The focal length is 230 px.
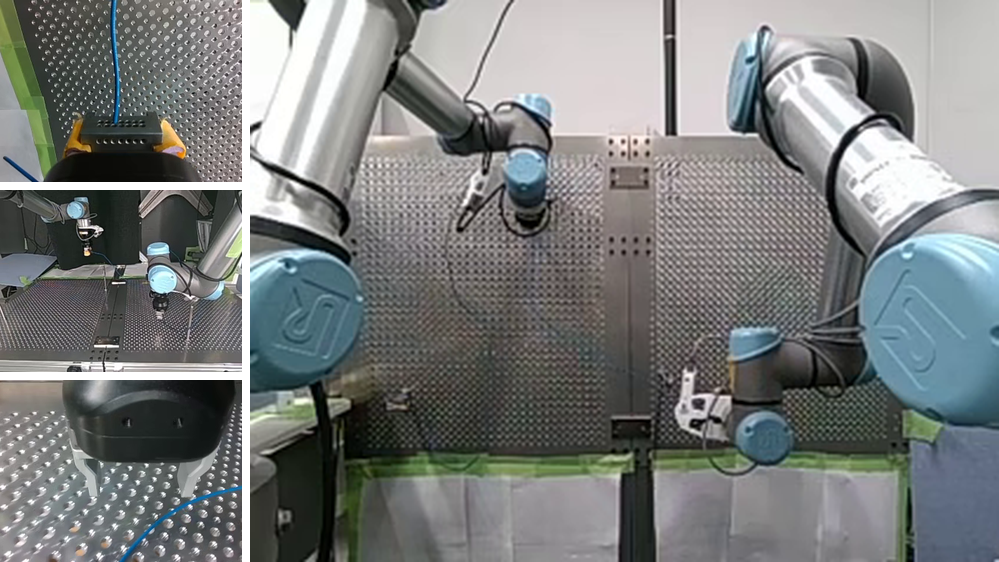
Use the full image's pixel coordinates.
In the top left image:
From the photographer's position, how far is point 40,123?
44.9 cm

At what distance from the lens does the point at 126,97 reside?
409 millimetres

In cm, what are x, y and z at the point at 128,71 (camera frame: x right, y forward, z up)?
(1.4, 39.0, 3.3)

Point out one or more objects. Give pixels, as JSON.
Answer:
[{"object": "black connector block", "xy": [121, 133]}, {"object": "blue cable", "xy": [116, 64]}]

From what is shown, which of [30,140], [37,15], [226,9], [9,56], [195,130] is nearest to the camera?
[226,9]

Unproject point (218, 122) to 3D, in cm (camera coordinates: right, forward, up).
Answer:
(17.6, 41.3, -5.7)

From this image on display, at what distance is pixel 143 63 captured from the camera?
0.382 m

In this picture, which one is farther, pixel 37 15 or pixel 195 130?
pixel 195 130

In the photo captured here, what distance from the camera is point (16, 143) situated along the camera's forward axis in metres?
0.481

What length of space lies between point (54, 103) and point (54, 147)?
0.340 ft

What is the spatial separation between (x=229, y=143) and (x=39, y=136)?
37.0 centimetres

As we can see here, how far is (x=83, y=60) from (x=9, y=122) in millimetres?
210

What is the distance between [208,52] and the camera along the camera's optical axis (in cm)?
36.5

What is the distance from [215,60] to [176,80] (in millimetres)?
67

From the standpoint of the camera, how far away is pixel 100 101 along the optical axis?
1.367 ft

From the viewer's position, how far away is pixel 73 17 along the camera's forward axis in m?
0.362

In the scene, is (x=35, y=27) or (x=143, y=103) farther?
(x=143, y=103)

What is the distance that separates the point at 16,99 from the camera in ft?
1.417
